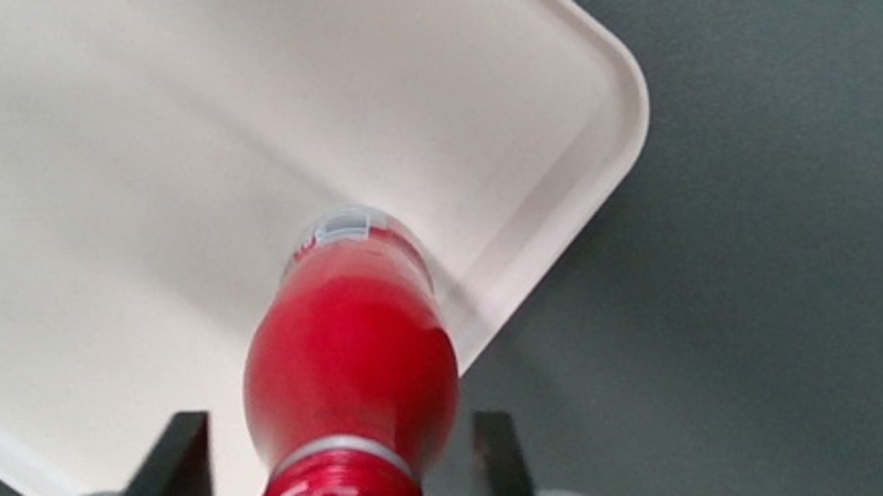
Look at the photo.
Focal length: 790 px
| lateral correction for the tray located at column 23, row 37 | Left |
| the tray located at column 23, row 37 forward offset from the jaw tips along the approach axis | 12.8 cm |
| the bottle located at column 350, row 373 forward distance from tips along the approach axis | 0.5 cm |
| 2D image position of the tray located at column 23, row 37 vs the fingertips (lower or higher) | Higher |
